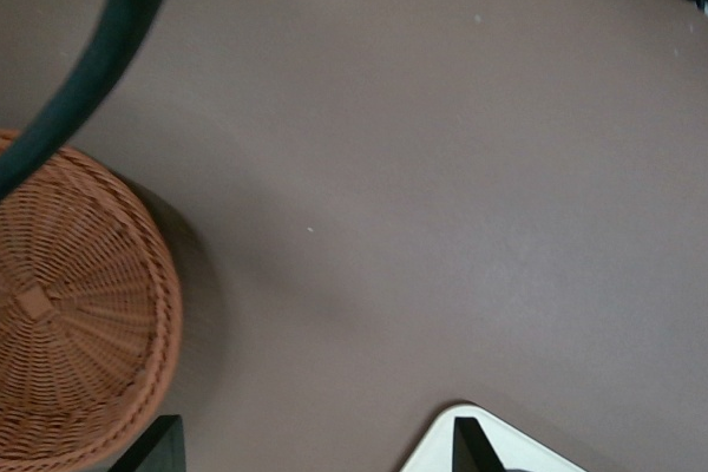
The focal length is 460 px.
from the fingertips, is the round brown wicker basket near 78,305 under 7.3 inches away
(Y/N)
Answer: N
